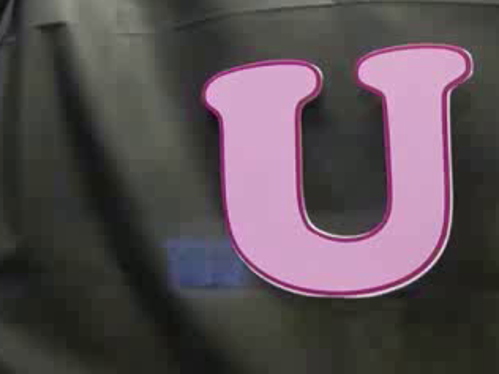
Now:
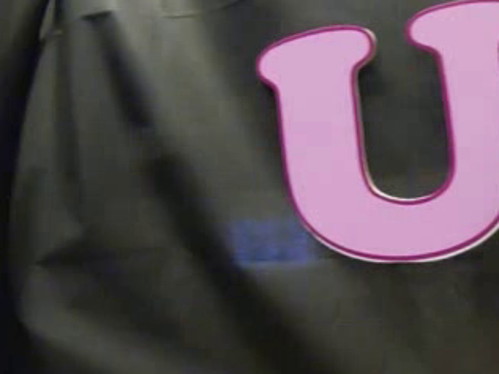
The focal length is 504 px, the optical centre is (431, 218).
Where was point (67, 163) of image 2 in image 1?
[10, 175]
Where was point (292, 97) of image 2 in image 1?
[236, 127]
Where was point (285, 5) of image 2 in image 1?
[236, 33]
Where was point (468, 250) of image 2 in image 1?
[399, 288]
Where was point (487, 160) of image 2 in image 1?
[422, 202]
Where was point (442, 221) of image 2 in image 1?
[376, 259]
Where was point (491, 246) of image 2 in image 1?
[422, 285]
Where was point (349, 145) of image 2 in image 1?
[289, 181]
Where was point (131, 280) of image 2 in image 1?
[66, 298]
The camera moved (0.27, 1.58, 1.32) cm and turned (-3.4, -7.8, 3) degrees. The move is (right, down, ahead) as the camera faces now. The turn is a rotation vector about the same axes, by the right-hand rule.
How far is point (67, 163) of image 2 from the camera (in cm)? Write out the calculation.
In image 1: (10, 175)
Lens distortion: too large to triangulate
Depth by eye ≈ 56.1 cm
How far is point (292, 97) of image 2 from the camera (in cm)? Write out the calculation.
In image 1: (236, 127)
Lens distortion: too large to triangulate
Depth by eye ≈ 58.2 cm
